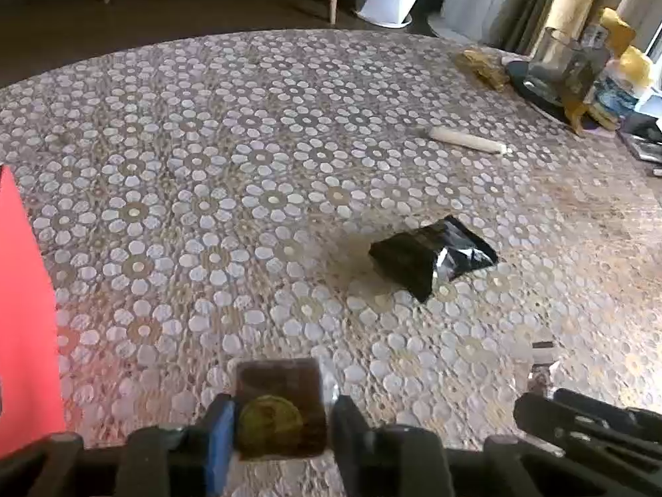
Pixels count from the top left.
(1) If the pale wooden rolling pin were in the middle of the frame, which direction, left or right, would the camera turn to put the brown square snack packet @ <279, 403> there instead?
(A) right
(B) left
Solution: B
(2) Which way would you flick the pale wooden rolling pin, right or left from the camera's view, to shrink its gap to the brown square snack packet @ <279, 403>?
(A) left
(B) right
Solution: A
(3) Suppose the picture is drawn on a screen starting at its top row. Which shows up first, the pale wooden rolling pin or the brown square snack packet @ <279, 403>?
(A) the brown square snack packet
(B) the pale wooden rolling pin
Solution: B
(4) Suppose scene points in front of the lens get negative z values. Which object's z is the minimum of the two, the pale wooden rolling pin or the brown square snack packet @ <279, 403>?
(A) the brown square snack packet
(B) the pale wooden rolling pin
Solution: B
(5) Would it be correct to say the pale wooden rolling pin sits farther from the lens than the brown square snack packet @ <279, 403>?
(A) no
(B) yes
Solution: B
